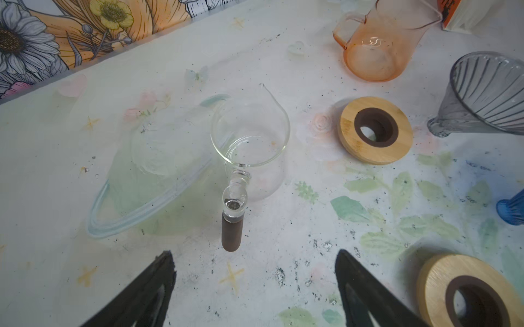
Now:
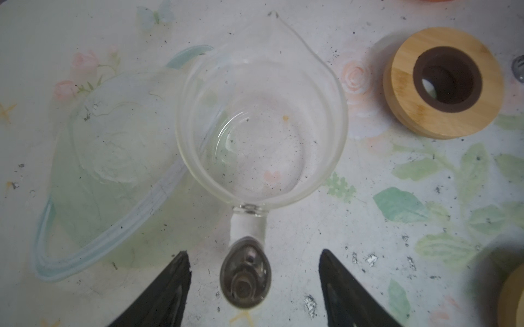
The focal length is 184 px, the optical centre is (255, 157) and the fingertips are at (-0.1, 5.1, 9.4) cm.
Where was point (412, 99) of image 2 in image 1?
[353, 136]
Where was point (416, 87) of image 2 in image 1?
[356, 130]
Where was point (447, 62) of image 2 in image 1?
[378, 118]
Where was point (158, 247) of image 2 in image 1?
[176, 221]
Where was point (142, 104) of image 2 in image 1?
[180, 126]
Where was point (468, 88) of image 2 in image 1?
[390, 133]
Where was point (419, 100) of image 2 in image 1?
[357, 138]
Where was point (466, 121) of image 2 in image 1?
[388, 153]
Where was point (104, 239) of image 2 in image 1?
[139, 212]
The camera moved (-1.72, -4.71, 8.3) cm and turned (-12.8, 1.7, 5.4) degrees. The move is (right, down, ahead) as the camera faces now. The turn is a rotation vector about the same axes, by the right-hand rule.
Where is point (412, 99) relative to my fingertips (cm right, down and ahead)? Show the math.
Match in image 1: (353, 136)
Lens distortion: small
With the camera's turn undone = (353, 136) rotated by (12.8, -1.7, -5.4) degrees = (347, 84)
Disparity in x = 347 - 412 = -65 px
Pixels from centre = 347 - 255 = 92 px
Depth = (focal length × move right - pixels from centre × move ahead) / disparity = (184 × (-1.72) - 92 × 8.3) / (-65) = (-316.48 - 763.6) / (-65) = -1080.08 / (-65) = 16.6 cm
Right of the camera ≈ 14.2 cm
Down from the camera ≈ -4.9 cm
Offset = (right, down, depth) - fingertips = (14.2, -4.9, 16.6) - (-0.1, 5.1, 9.4) = (14.3, -10.0, 7.2) cm
Would closing now pinch that exact spot? no
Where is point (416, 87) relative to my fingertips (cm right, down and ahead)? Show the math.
Match in image 1: (356, 130)
Lens distortion: small
With the camera's turn undone = (356, 130) rotated by (12.8, -1.7, -5.4) degrees = (350, 77)
Disparity in x = 350 - 416 = -66 px
Pixels from centre = 350 - 255 = 95 px
Depth = (focal length × move right - pixels from centre × move ahead) / disparity = (184 × (-1.72) - 95 × 8.3) / (-66) = (-316.48 - 788.5) / (-66) = -1104.98 / (-66) = 16.7 cm
Right of the camera ≈ 14.6 cm
Down from the camera ≈ -5.9 cm
Offset = (right, down, depth) - fingertips = (14.6, -5.9, 16.7) - (-0.1, 5.1, 9.4) = (14.7, -11.0, 7.3) cm
Would closing now pinch that exact spot? no
